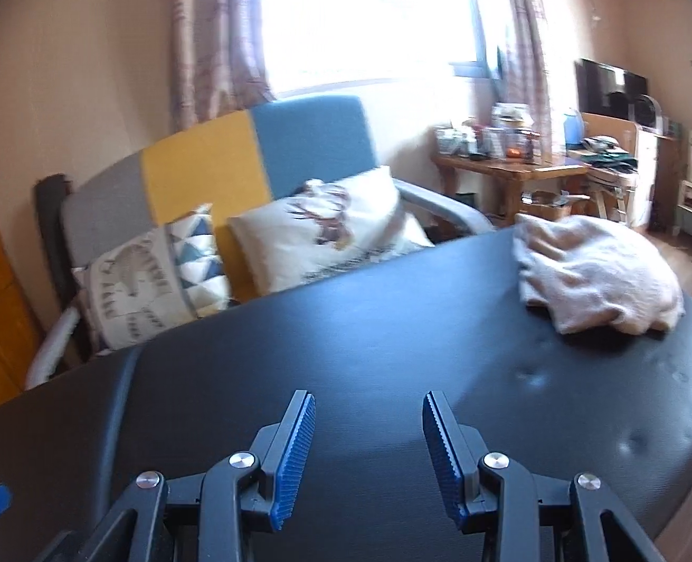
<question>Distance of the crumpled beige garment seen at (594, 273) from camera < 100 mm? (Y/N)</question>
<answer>N</answer>
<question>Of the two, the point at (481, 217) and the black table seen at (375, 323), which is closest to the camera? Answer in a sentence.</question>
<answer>It's the black table seen at (375, 323).</answer>
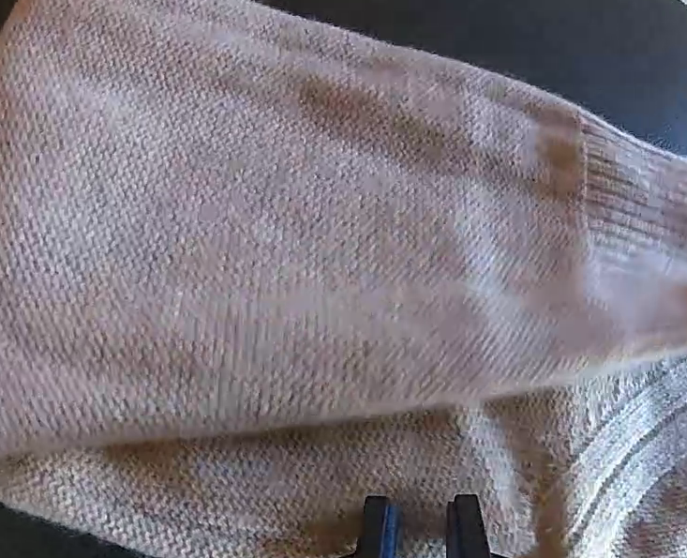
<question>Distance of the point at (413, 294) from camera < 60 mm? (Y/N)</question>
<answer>N</answer>
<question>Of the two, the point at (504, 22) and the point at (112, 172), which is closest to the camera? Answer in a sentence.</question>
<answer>It's the point at (112, 172).</answer>
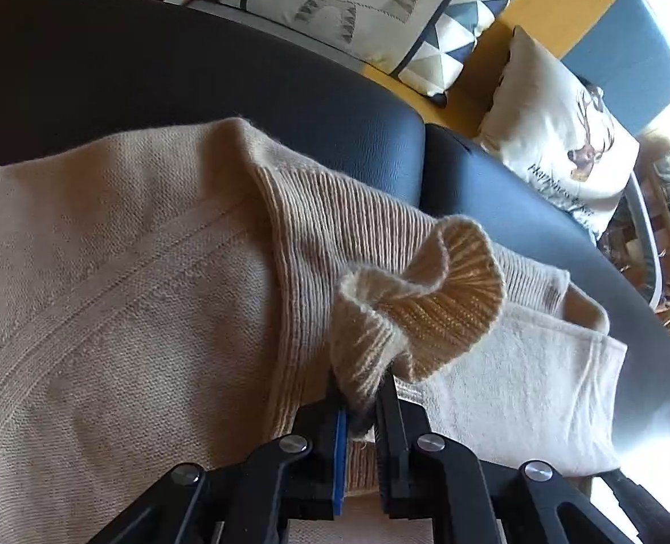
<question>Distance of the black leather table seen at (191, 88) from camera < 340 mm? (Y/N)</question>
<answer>Y</answer>
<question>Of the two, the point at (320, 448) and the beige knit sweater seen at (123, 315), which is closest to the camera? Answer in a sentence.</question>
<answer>It's the point at (320, 448).</answer>
